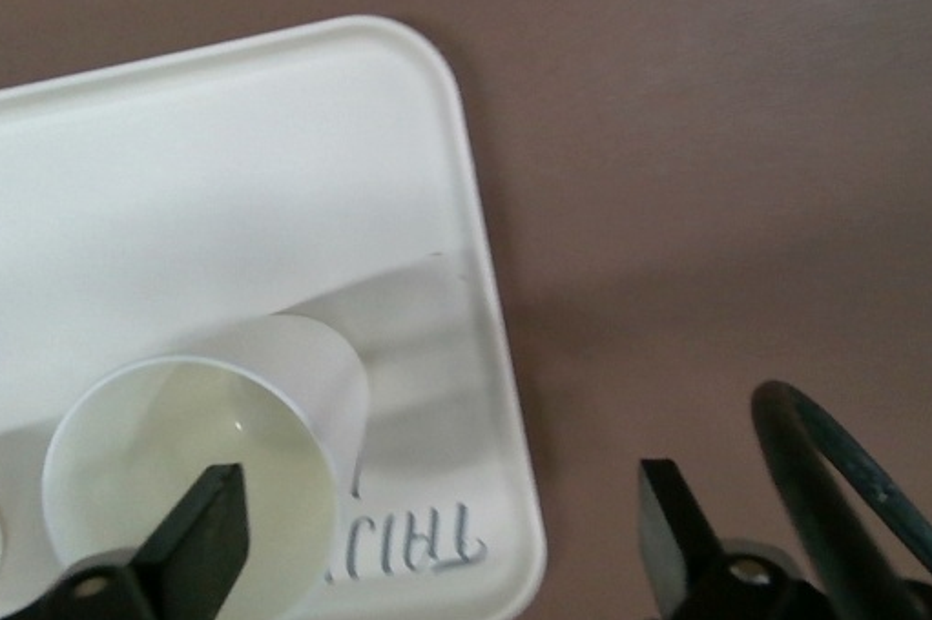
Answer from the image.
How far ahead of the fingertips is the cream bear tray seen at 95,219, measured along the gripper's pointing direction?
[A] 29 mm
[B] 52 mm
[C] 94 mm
[C] 94 mm
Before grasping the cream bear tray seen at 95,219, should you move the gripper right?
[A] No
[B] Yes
[A] No
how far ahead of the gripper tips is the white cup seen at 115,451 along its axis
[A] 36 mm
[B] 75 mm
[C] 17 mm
[A] 36 mm
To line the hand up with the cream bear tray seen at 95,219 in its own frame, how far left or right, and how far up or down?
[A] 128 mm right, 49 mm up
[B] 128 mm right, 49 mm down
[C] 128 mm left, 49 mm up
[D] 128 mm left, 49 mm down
[C] 128 mm left, 49 mm up
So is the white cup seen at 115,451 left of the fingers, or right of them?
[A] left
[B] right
[A] left
